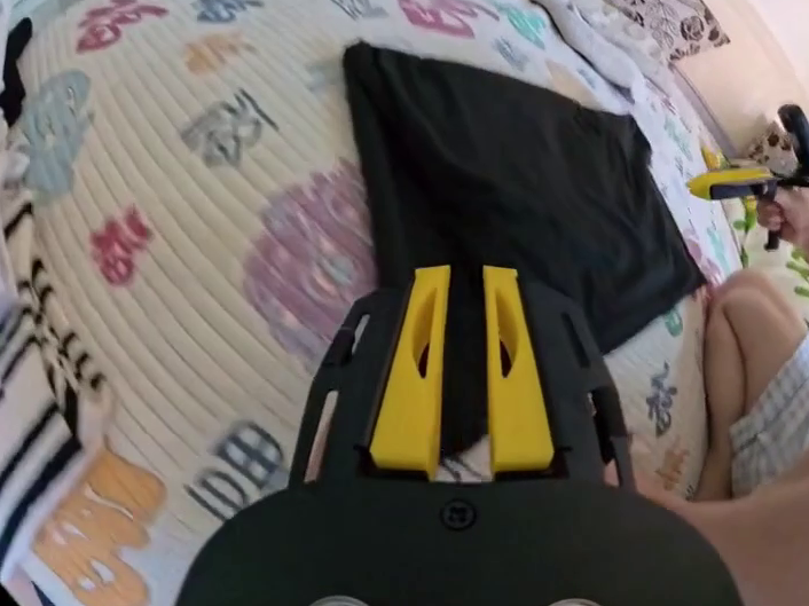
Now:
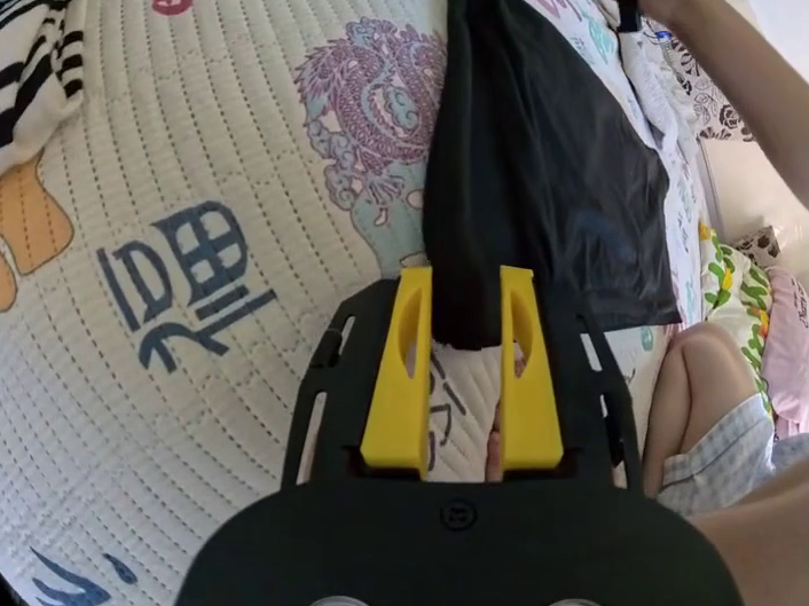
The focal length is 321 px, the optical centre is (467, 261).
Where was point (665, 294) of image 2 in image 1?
[682, 270]
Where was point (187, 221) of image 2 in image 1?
[230, 442]
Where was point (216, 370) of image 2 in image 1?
hidden
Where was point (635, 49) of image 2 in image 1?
[567, 15]
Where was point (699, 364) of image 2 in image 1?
[744, 322]
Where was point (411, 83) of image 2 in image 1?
[339, 237]
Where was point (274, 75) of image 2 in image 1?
[227, 300]
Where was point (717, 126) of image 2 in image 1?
[684, 44]
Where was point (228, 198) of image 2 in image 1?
[247, 416]
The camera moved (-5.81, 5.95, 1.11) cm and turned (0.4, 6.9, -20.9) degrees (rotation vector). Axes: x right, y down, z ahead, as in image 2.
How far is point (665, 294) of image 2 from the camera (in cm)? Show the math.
Match in image 1: (682, 270)
Lens distortion: too large to triangulate
Depth ≈ 42.4 cm
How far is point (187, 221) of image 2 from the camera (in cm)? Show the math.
Match in image 1: (230, 442)
Lens distortion: too large to triangulate
Depth ≈ 9.8 cm
